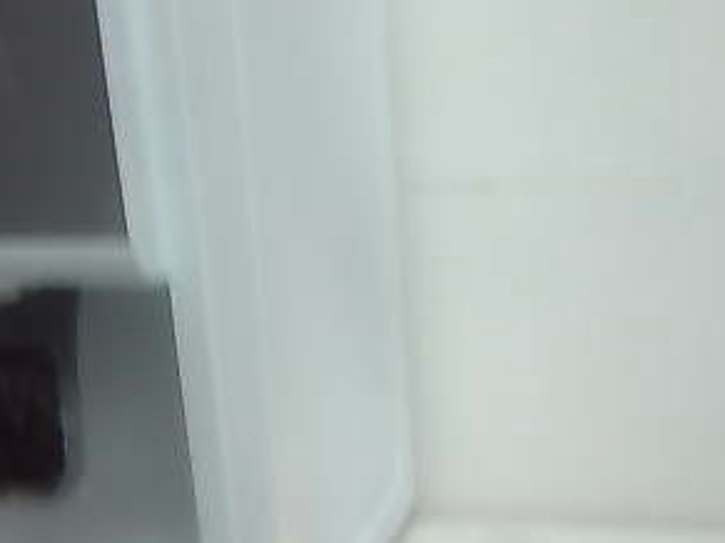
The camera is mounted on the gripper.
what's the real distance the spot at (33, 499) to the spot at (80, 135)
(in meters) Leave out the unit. 0.134
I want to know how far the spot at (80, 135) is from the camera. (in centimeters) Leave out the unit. 35.2
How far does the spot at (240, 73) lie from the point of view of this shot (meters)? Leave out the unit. 0.400
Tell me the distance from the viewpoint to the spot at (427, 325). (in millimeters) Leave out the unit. 619
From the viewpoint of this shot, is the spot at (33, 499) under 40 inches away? Yes
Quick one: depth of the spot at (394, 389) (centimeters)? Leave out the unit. 58.3
